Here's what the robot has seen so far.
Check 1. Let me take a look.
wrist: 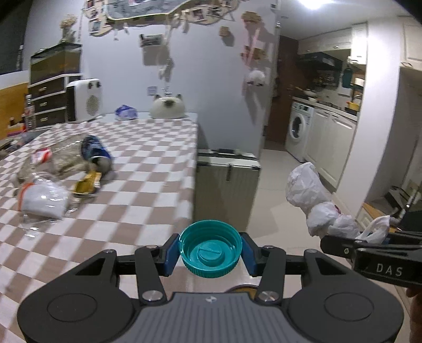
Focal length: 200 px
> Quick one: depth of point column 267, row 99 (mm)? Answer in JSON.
{"result_mm": 1008}
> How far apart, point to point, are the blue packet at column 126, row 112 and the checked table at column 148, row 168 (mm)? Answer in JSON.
{"result_mm": 573}
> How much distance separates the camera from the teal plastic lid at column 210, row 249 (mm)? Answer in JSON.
{"result_mm": 141}
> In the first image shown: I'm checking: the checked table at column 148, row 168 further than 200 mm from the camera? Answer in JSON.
{"result": true}
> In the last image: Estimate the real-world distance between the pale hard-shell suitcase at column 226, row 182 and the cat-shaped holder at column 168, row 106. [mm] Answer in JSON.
{"result_mm": 482}
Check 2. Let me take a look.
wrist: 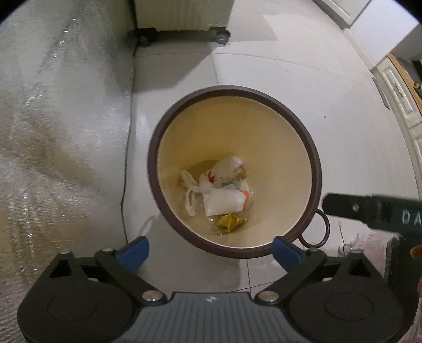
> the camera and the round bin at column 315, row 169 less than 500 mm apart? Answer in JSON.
{"result": true}
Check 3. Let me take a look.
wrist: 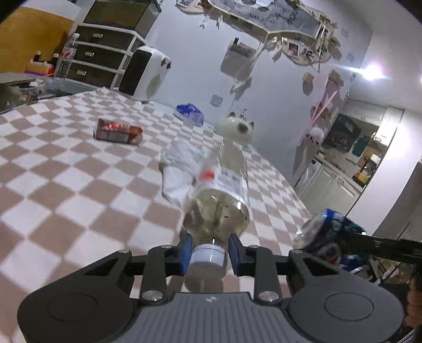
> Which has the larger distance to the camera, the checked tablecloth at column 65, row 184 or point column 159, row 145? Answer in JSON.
{"result": "point column 159, row 145"}
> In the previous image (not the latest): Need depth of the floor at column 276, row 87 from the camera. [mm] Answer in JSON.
{"result_mm": 603}
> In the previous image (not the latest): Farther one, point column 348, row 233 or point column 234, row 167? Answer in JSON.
{"result": "point column 348, row 233"}
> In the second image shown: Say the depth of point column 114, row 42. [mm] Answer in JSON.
{"result_mm": 307}
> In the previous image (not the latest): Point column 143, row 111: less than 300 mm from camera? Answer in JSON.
{"result": false}
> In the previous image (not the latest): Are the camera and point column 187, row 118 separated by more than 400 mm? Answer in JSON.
{"result": false}
